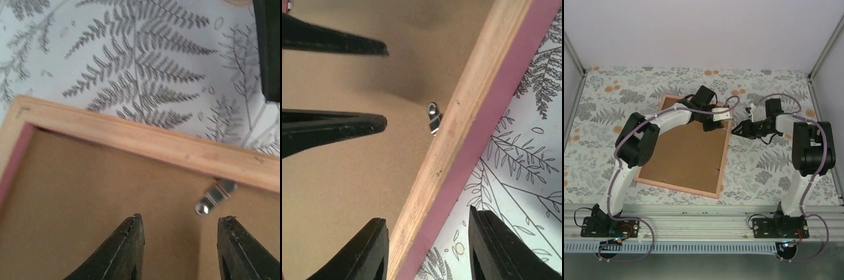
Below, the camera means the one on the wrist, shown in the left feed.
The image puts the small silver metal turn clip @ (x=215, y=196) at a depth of 11.5 centimeters.
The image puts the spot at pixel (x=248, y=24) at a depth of 14.5 centimeters.
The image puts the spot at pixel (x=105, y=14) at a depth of 18.2 centimeters.
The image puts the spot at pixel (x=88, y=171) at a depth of 14.2 centimeters.
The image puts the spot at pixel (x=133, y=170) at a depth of 13.5 centimeters.
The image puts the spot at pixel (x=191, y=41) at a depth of 15.5 centimeters.
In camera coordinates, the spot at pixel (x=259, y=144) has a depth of 12.7 centimeters.
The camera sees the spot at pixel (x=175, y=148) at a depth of 12.0 centimeters.
